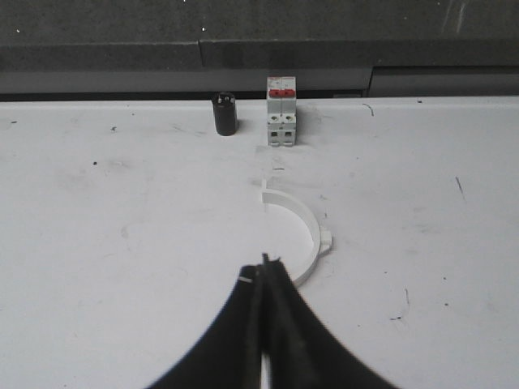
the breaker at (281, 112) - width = 0.036 m
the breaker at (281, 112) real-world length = 0.083 m
